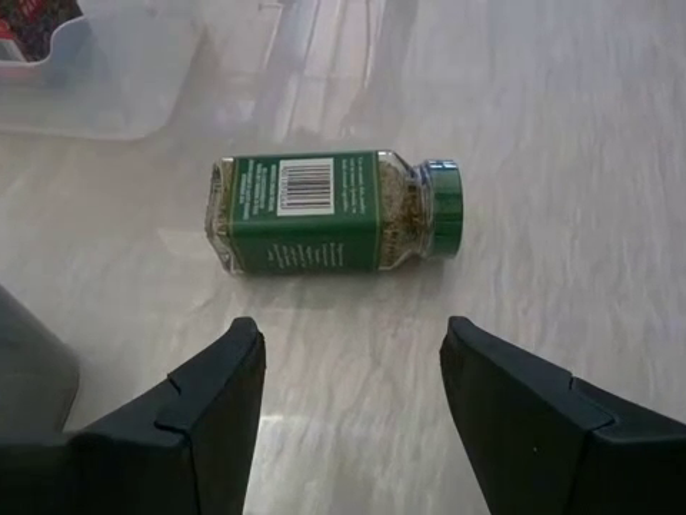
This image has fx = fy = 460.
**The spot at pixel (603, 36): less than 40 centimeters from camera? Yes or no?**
yes

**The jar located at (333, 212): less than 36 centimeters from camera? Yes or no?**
yes

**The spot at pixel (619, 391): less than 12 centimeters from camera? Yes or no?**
no

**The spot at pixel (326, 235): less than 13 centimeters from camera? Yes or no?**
no

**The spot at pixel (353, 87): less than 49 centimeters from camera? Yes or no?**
yes

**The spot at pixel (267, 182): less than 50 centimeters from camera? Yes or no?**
yes

